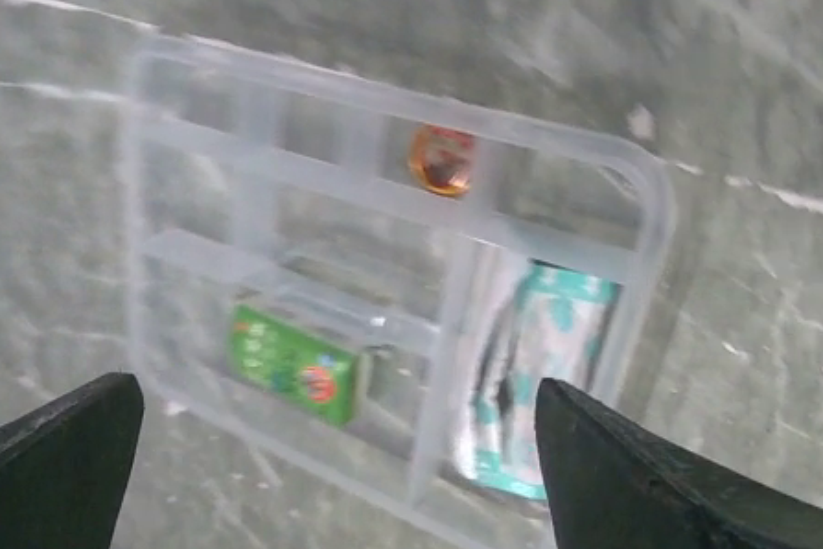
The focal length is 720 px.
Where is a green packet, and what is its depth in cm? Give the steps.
Location: (299, 363)
Edges: (229, 335), (358, 393)
Size in the image = sqrt((358 - 229)^2 + (393 - 335)^2) = 141 px
Real size: about 5.8 cm
Depth = focal length * real size / size in the image = 720 * 5.8 / 141 = 29.6 cm
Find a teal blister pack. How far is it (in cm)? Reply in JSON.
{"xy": [536, 360], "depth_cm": 24.1}
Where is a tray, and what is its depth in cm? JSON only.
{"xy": [201, 102], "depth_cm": 29.3}
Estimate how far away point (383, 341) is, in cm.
28.5
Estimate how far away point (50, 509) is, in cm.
10.9
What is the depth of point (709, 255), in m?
0.213
